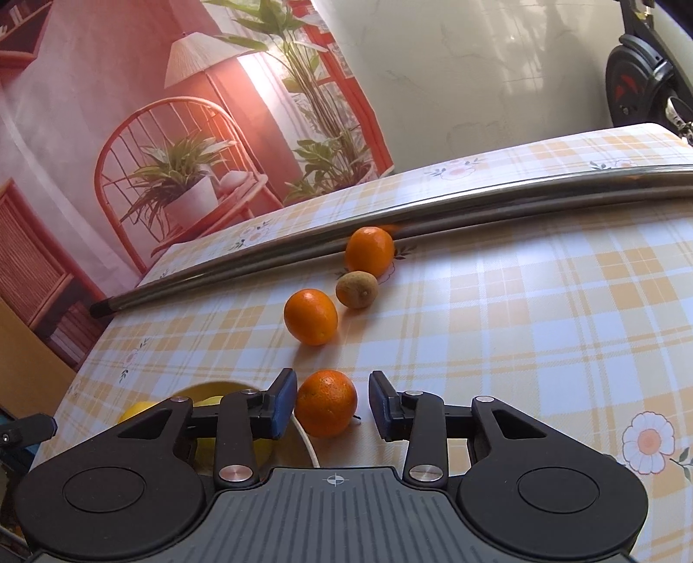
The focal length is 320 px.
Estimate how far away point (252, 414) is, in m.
0.09
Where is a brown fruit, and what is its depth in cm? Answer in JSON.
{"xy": [357, 288], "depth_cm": 21.3}
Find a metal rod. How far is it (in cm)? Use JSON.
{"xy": [525, 198], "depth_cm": 19.3}
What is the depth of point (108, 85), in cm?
48.2
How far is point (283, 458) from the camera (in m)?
0.15
